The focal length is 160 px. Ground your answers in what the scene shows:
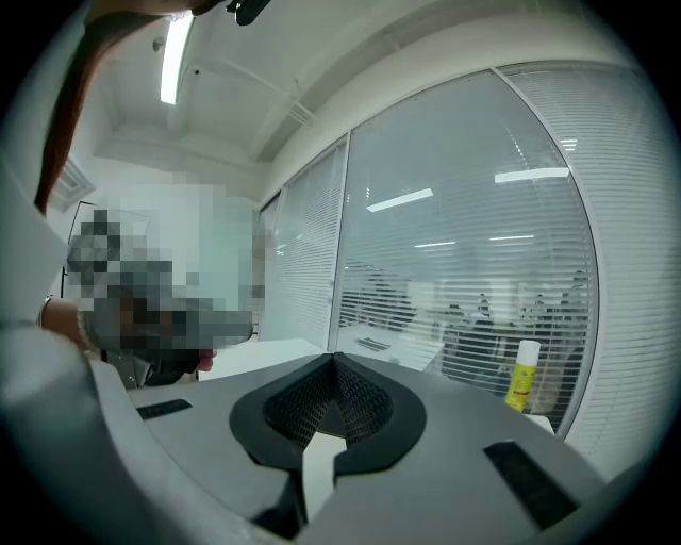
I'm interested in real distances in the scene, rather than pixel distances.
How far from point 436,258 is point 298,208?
1221 mm

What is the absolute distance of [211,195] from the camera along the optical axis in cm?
190.4

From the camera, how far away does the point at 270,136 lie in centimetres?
193.4

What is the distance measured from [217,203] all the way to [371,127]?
233.0cm

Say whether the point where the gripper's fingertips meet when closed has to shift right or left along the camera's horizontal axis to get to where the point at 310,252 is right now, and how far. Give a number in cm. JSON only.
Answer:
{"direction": "left", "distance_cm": 20.0}

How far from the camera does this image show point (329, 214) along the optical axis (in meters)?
1.019

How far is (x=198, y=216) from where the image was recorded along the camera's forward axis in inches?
69.79

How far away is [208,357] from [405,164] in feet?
3.093

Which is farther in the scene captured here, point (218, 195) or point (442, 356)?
point (218, 195)

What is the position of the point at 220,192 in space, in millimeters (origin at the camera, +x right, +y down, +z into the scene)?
(-1851, -1237, 2006)

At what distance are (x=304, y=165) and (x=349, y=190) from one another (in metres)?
0.869

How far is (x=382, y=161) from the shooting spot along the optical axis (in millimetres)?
780

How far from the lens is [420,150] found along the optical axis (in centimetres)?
62.0

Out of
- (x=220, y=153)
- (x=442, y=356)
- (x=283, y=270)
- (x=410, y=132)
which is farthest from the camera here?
(x=220, y=153)

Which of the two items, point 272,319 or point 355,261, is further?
point 272,319

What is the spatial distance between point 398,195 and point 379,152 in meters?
0.365

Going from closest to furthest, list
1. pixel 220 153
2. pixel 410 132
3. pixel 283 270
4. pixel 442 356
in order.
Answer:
pixel 442 356
pixel 410 132
pixel 283 270
pixel 220 153

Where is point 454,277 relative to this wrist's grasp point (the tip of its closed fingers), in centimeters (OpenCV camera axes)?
(39.5, -3.4, 37.0)

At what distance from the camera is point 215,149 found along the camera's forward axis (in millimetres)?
1883

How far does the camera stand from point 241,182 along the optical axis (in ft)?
7.291

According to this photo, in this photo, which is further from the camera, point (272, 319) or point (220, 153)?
point (220, 153)

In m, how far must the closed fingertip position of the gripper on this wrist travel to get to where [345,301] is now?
0.712

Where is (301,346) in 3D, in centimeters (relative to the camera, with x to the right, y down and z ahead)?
(-21.3, 41.4, 83.0)

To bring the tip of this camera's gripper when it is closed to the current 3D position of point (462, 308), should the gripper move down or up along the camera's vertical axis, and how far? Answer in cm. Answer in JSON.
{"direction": "down", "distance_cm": 6.6}

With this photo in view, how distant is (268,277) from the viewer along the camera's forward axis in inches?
60.96

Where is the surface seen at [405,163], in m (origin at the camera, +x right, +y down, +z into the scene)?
(0.324, -0.535, 0.673)

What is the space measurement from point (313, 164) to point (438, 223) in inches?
52.67
